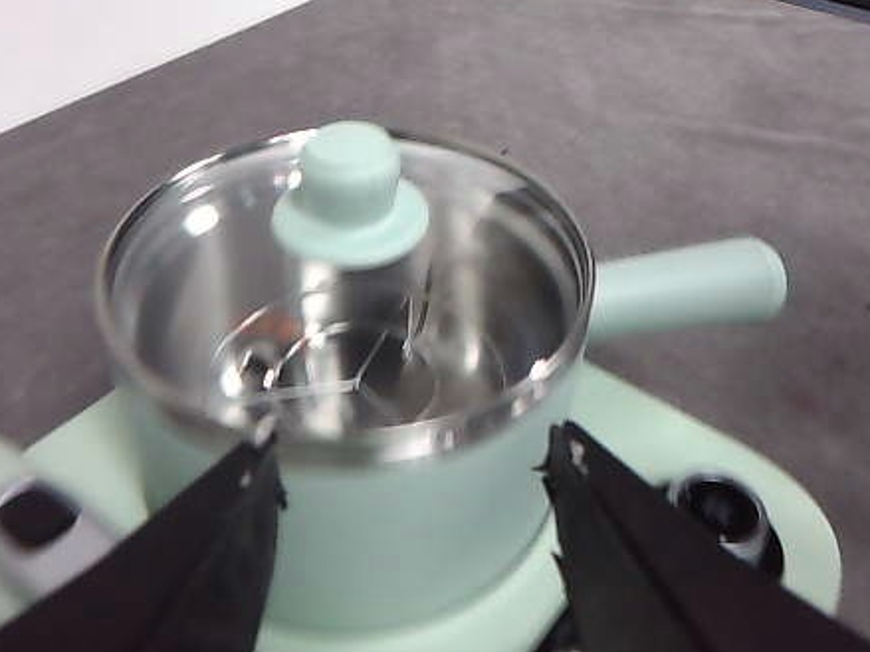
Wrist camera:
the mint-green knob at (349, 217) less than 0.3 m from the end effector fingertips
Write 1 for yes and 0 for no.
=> 1
